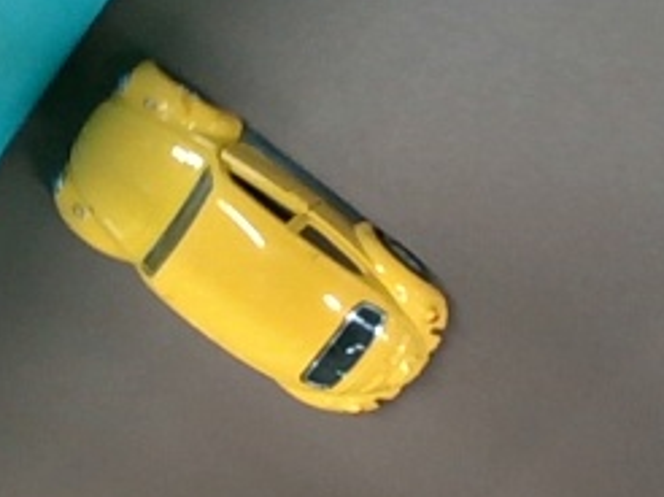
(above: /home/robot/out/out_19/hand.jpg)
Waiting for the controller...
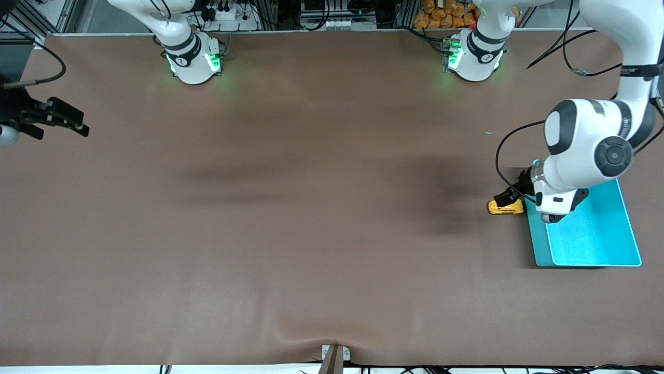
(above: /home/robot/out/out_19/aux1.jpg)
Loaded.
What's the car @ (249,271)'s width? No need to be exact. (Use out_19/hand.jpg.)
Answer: 0.05 m
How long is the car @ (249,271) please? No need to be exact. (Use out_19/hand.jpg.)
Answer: 0.11 m
